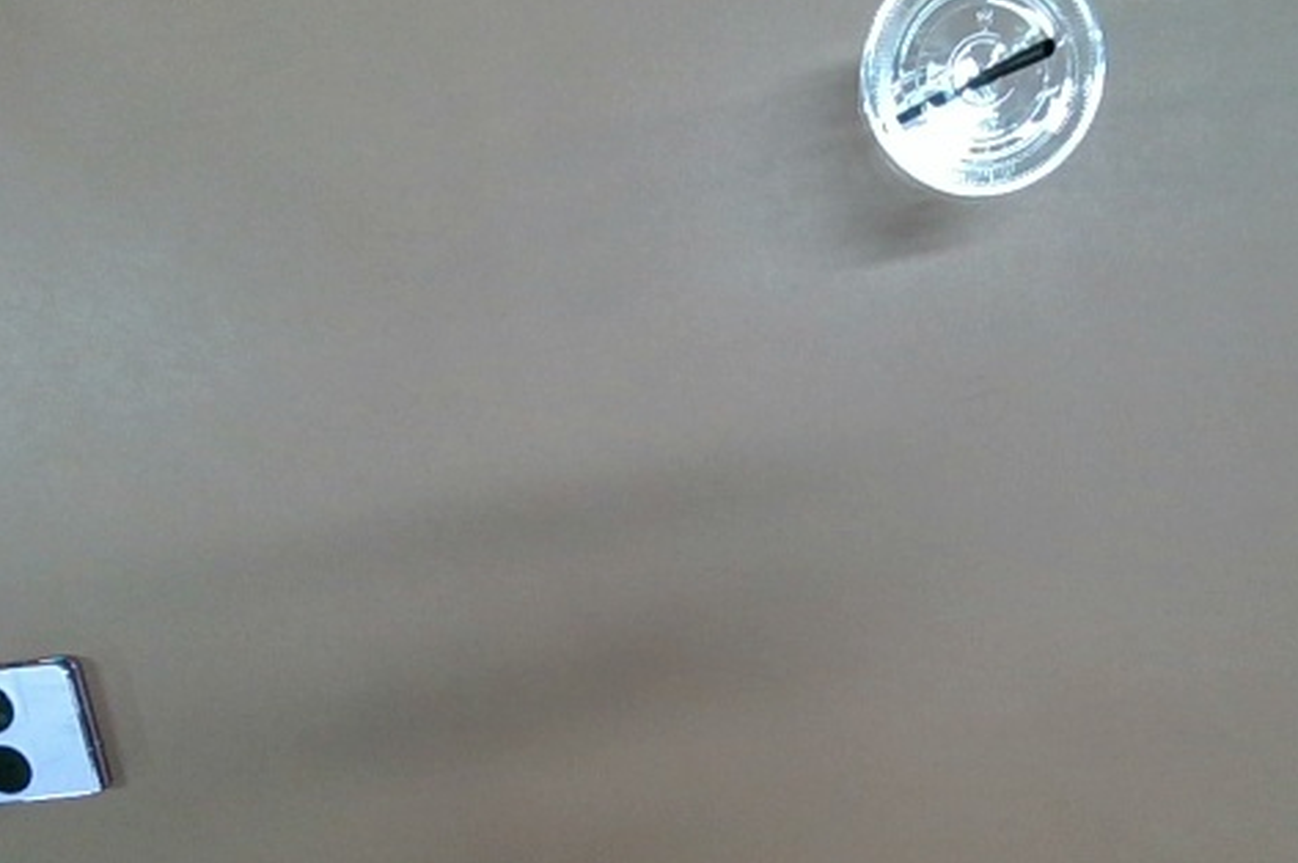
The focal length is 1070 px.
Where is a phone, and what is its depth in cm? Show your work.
Location: (31, 732)
Endpoints: (15, 665), (45, 802)
Apparent span = √((45 − 15)² + (802 − 665)²) = 140 px
Physical span ≈ 8.7 cm
Depth = focal length × physical span ÷ apparent span = 1070 × 8.7 ÷ 140 = 66.5 cm
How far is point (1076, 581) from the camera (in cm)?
61.3
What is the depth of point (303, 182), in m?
0.579
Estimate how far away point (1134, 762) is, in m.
0.635
